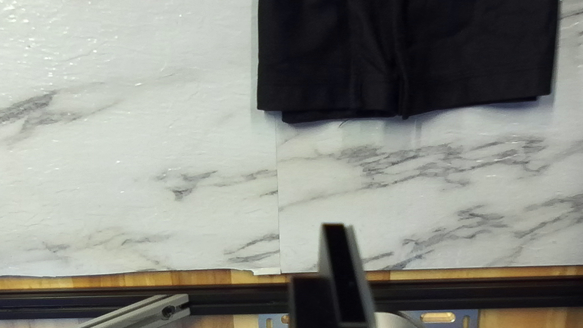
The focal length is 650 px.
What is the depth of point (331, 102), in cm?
47.8
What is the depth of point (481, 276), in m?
0.539
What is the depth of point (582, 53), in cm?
47.6
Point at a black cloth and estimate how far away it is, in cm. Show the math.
Location: (407, 11)
Opposite edges: (258, 12), (557, 12)
Size in pixels = 557 - 258 = 299 px
Physical size ≈ 21.0 cm
Distance from the camera = focal length · physical size / size in pixels = 650 · 21.0 / 299 = 45.7 cm
